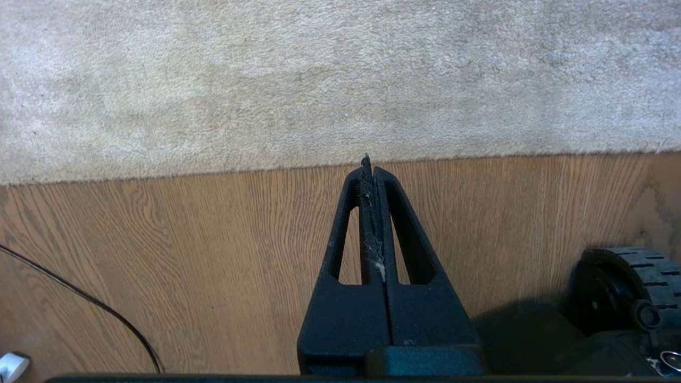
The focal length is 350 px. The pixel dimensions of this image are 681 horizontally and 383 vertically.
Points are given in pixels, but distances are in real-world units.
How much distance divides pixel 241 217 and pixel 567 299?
50.9 centimetres

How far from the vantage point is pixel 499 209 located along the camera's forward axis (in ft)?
1.54

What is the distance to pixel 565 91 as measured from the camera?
1.282ft

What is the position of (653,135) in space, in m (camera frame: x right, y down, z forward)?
(0.359, -0.072, 0.392)

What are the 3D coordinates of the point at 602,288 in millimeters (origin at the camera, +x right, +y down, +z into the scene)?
(337, 116, 440)

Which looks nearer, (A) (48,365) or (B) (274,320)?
(B) (274,320)

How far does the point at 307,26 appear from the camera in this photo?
37.6cm

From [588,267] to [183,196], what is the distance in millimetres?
572

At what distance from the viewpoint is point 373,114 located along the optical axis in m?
0.41

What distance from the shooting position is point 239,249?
51.7 cm

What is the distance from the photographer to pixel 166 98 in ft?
1.36

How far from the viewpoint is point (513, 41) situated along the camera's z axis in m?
0.37

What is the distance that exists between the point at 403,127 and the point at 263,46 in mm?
188

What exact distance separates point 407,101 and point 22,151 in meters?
0.51

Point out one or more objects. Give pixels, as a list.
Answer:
- thin black cable (90, 299)

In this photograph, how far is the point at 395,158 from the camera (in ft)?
1.44

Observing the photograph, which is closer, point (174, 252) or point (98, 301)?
point (174, 252)

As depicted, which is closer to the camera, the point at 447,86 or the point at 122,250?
the point at 447,86
